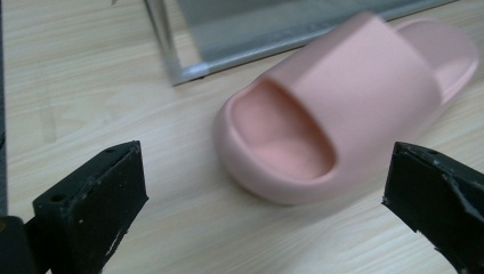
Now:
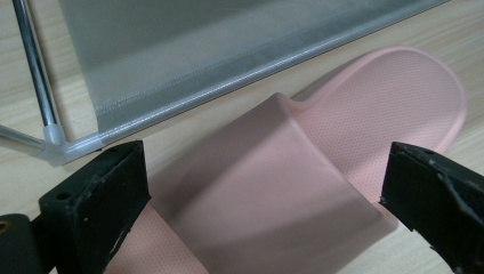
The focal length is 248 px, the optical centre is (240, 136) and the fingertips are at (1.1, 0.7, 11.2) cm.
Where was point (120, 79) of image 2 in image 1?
[218, 33]
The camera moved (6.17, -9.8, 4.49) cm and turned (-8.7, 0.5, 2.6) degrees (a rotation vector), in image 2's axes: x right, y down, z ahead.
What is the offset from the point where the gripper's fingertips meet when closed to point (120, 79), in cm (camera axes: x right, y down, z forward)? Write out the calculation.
In image 1: (218, 33)
Lens distortion: small
With the camera's turn undone = (218, 33) rotated by (8.7, -0.5, -2.6) degrees = (208, -13)
Disparity in y = -13 − 79 = -92 px
Pixels from centre = -13 − 136 = -149 px
Depth = (focal length × move down − pixels from centre × move ahead) / disparity = (248 × (-9.8) − (-149) × 4.49) / (-92) = (-2430.4 − (-669.01)) / (-92) = -1761.39 / (-92) = 19.1 cm
Right of the camera = (x − centre x) × depth / focal length = (120 − 240) × 19.1 / 248 = -9.2 cm
Down from the camera = (y − centre y) × depth / focal length = (79 − 136) × 19.1 / 248 = -4.4 cm
Offset = (right, down, depth) − fingertips = (-9.2, -4.4, 19.1) − (1.1, 0.7, 11.2) = (-10.3, -5.1, 7.9) cm
Between the fingers? no
